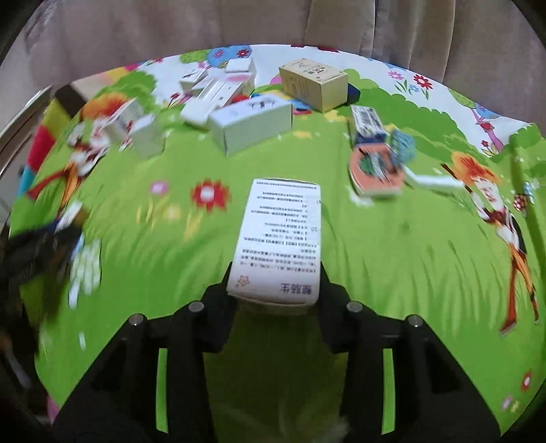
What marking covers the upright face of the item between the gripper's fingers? It is covered in lines of small dark printed text on a white background.
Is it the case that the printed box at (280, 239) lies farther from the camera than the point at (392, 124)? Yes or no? no
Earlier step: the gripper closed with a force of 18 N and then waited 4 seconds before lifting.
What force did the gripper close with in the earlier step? 18 N
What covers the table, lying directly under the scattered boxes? Tablecloth
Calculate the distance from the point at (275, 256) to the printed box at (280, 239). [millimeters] A string stretched from the point at (275, 256) to the printed box at (280, 239) would measure 9 mm.
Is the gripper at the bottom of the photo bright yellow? No, it's black.
